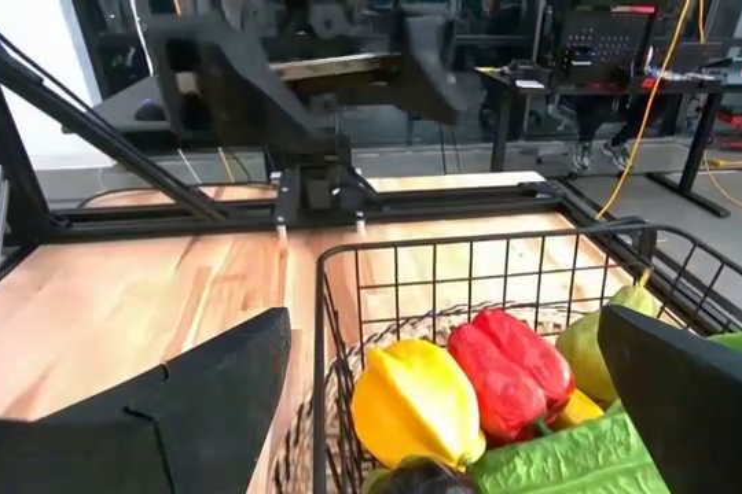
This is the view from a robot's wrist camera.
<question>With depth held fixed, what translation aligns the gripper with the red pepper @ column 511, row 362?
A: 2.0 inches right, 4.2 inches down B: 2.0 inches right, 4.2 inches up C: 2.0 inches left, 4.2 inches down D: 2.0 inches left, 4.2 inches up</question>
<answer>A</answer>
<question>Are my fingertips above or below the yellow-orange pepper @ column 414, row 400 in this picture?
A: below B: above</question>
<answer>B</answer>
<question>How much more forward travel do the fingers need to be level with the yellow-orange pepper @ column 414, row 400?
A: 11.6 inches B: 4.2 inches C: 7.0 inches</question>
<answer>B</answer>
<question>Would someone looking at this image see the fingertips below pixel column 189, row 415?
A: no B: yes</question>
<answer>A</answer>
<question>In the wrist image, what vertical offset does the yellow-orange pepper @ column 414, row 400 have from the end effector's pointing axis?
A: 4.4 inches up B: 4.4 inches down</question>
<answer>B</answer>
